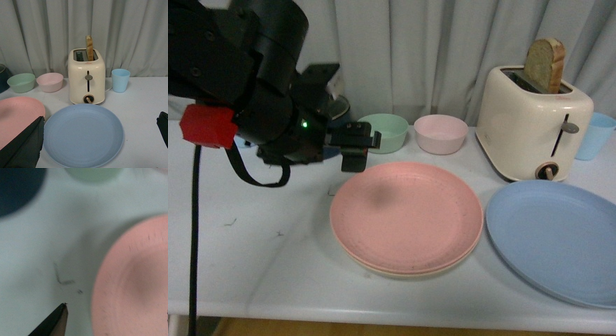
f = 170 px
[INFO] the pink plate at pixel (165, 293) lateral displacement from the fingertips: right: 7.9 cm
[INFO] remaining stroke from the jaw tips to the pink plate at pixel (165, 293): 9.5 cm
